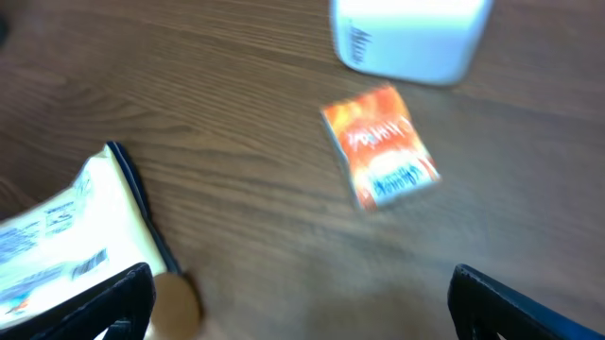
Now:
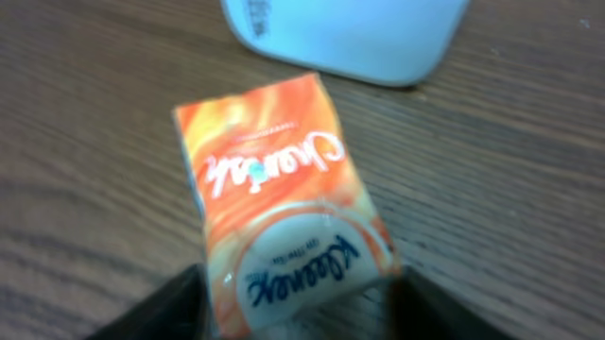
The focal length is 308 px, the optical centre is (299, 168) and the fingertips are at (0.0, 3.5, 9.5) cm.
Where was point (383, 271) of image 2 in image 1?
[433, 180]
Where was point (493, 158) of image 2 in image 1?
[499, 125]
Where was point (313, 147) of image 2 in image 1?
[397, 126]
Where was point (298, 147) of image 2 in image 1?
[390, 127]
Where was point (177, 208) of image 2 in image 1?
[321, 162]
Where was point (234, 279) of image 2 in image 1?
[368, 184]
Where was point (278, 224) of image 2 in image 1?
[385, 161]
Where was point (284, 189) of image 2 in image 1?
[386, 146]
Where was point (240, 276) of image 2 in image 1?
[371, 183]
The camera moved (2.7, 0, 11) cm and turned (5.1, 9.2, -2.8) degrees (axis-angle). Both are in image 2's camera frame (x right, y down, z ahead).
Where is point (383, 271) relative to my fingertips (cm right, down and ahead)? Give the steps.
Match in image 1: (433, 180)
Lens distortion: small
With the camera's turn undone = (433, 180) rotated by (-5.1, -9.2, 2.8) degrees = (377, 211)
Shift in y = 211 - 271 = -60 px
Pixels from centre = 211 - 168 = 43 px
Depth = (focal length * move down - pixels from centre * move ahead) / shift = (308 * 0 - 43 * 11) / (-60) = (0 - 473) / (-60) = -473 / (-60) = 7.9 cm
Right of the camera = (x - centre x) * depth / focal length = (383 - 299) * 7.9 / 308 = 2.2 cm
Down from the camera = (y - centre y) * depth / focal length = (271 - 168) * 7.9 / 308 = 2.6 cm
From the fingertips = (right, down, depth) - fingertips = (2.2, 2.6, 7.9) - (0.0, 3.5, 9.5) = (2.2, -0.9, -1.6) cm
Is that point where the fingertips would close? maybe
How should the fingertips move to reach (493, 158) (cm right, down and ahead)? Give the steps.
Match in image 1: (499, 125)
Lens distortion: small
With the camera's turn undone = (499, 125) rotated by (-5.1, -9.2, 2.8) degrees = (435, 163)
Shift in x = 435 - 493 = -58 px
Pixels from centre = 435 - 299 = 136 px
Depth = (focal length * move right - pixels from centre * move ahead) / shift = (308 * 2.7 - 136 * 11) / (-58) = (831.6 - 1496) / (-58) = -664.4 / (-58) = 11.5 cm
Right of the camera = (x - centre x) * depth / focal length = (493 - 299) * 11.5 / 308 = 7.2 cm
Down from the camera = (y - centre y) * depth / focal length = (158 - 168) * 11.5 / 308 = -0.4 cm
From the fingertips = (right, down, depth) - fingertips = (7.2, -0.4, 11.5) - (0.0, 3.5, 9.5) = (7.2, -3.9, 2.0) cm
Is that point where the fingertips would close? no
